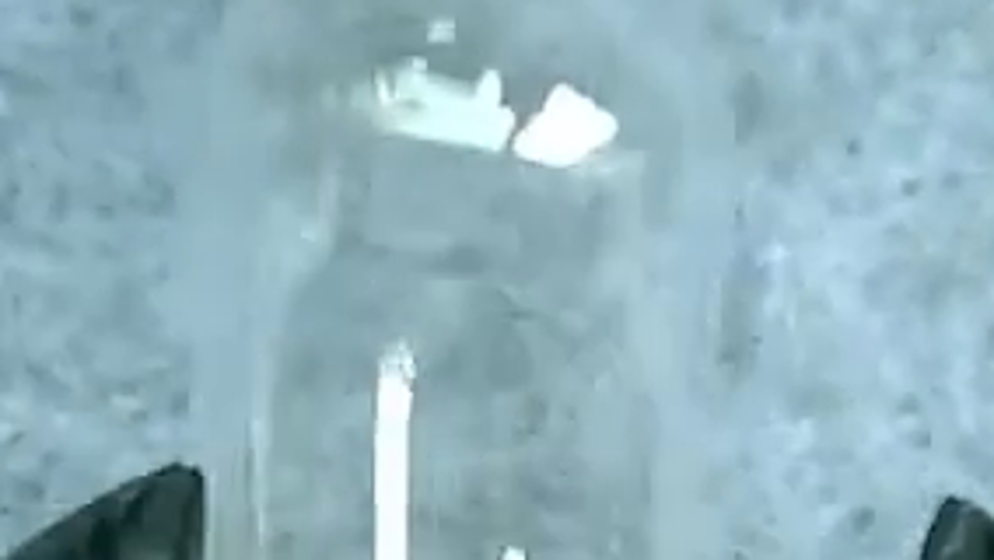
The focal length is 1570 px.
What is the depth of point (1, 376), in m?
0.148
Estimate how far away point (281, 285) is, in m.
0.146
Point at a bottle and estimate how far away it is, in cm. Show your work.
Position in the image: (467, 197)
Edge pixels: (197, 376), (715, 376)
Size in the image = 715 − 197 = 518 px
Real size ≈ 4.9 cm
Depth = focal length × real size ÷ size in the image = 1570 × 4.9 ÷ 518 = 14.9 cm
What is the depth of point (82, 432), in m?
0.150
